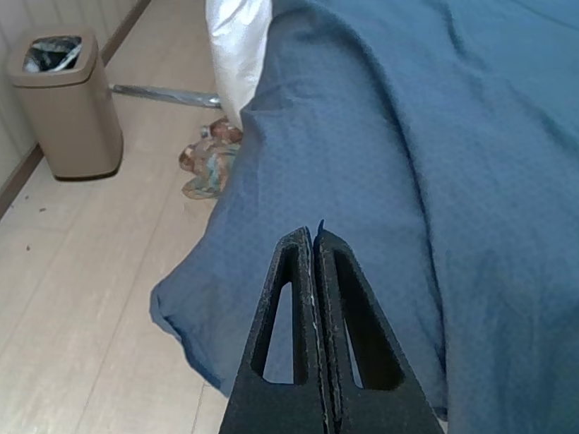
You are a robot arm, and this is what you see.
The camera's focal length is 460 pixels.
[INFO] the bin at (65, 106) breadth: 0.215m
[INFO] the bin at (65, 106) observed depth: 1.097m
